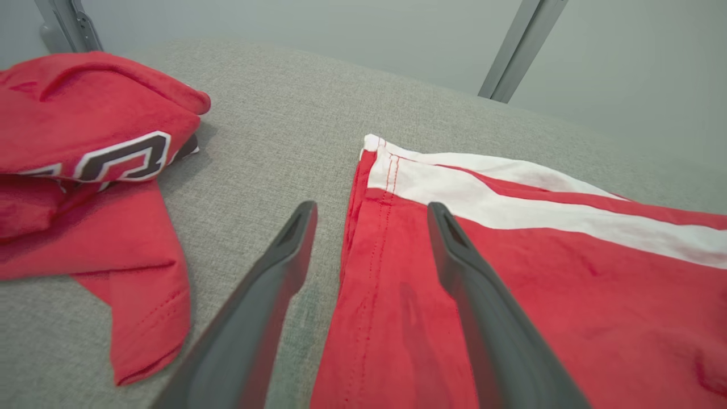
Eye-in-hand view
| depth to the surface at (295, 341) (cm) | 12.5 |
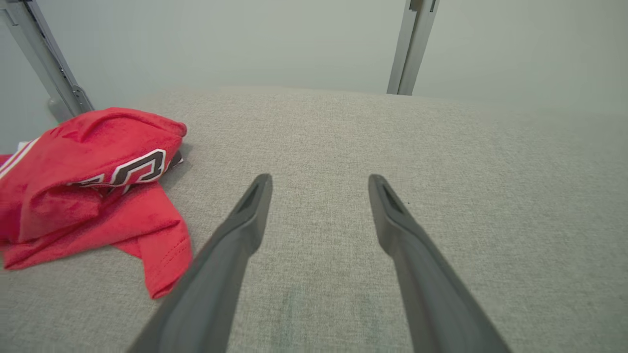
| depth to the surface at (553, 36) (cm) | 57.5 |
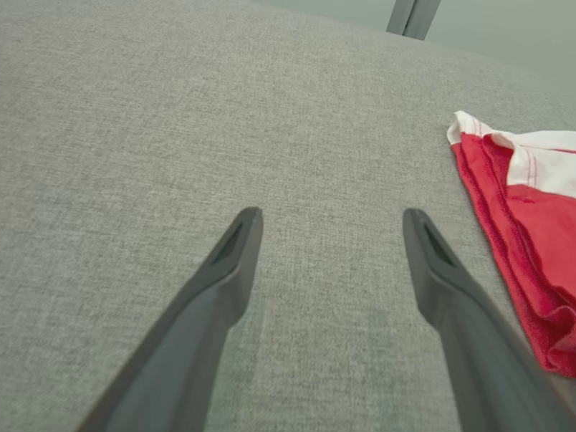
| depth to the surface at (276, 102) (cm) | 20.7 |
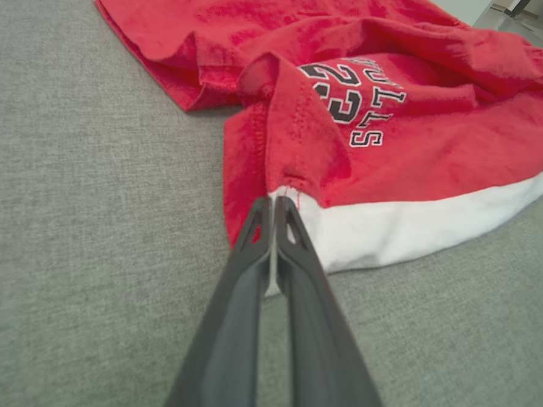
| depth to the surface at (86, 63) (cm) | 14.3 |
